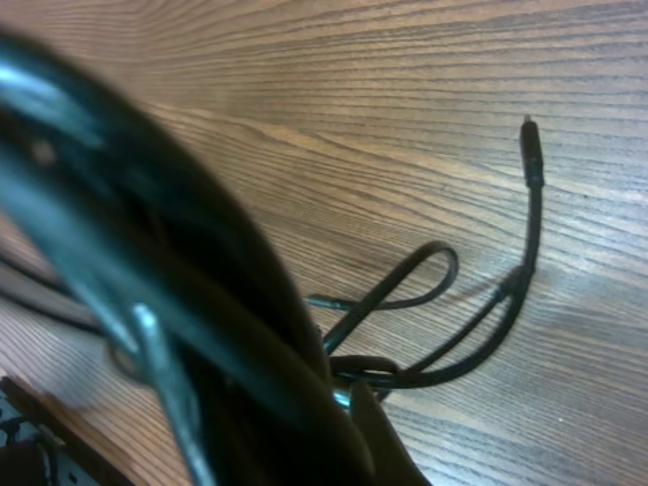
How far off is pixel (357, 272) from whoever took this picture?
[A] 153 centimeters [B] 33 centimeters [C] 329 centimeters [D] 71 centimeters
B
how far away is pixel (501, 72) from the camera in this shot
[A] 29 centimeters [B] 19 centimeters
A
What's the depth of pixel (330, 73) in this frame?
[A] 109 centimeters [B] 75 centimeters [C] 36 centimeters [D] 52 centimeters
C
Along the viewing direction, how far away is pixel (554, 60)?
[A] 27 centimeters [B] 52 centimeters [C] 14 centimeters [D] 99 centimeters
A
Give me the depth of pixel (581, 434).
[A] 12 centimeters [B] 25 centimeters [C] 6 centimeters
B
